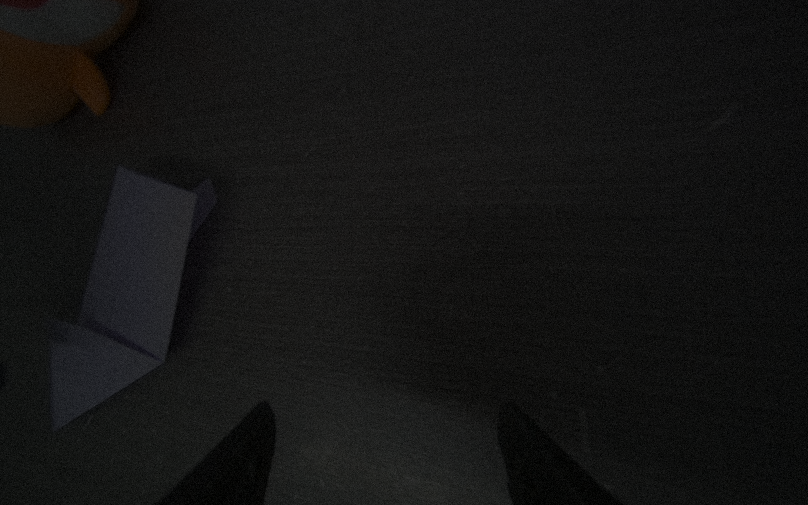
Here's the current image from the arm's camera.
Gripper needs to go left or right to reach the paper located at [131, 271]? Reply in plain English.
My answer: left.

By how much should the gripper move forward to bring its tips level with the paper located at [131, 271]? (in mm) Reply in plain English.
Around 108 mm forward.

